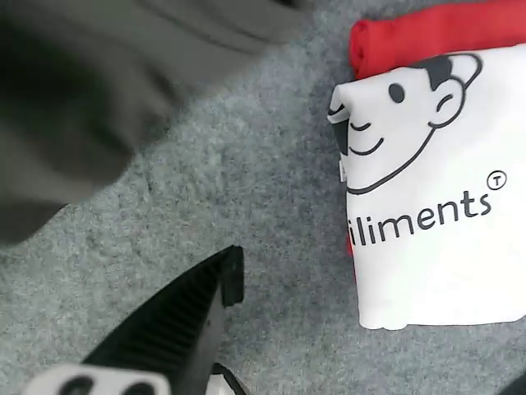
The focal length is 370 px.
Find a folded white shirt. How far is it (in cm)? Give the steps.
Position in the image: (435, 247)
Endpoints: (425, 62), (442, 324)
Size in pixels = √((442 − 425)² + (324 − 62)²) = 263 px
Real size ≈ 16.3 cm
Distance = focal length × real size ÷ size in pixels = 370 × 16.3 ÷ 263 = 22.9 cm
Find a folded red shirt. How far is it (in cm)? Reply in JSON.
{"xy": [428, 34], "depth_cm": 21.8}
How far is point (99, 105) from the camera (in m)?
0.22
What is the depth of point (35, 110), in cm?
21.4
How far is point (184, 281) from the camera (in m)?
0.11
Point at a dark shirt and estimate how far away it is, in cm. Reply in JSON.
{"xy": [82, 99], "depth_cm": 21.6}
